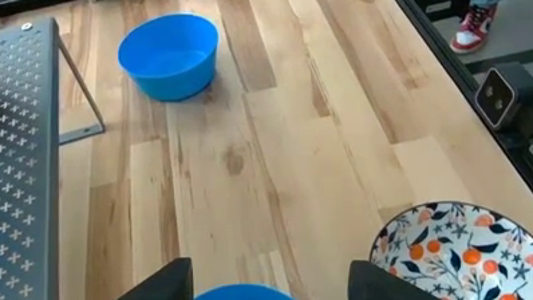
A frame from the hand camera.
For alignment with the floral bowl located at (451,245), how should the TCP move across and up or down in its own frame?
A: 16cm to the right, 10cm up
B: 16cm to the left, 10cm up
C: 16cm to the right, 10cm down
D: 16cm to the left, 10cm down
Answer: C
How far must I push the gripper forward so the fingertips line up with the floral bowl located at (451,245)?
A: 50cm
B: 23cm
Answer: B
